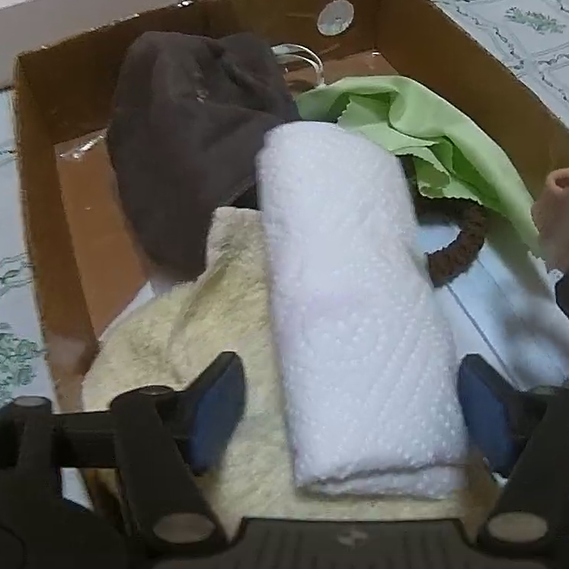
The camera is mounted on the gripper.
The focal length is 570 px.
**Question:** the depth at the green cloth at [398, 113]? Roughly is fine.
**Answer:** Roughly 273 mm.

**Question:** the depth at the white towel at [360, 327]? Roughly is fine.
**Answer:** Roughly 141 mm.

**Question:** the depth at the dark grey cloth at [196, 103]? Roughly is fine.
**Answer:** Roughly 204 mm.

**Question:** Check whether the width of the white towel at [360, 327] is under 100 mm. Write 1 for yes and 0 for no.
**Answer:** 1

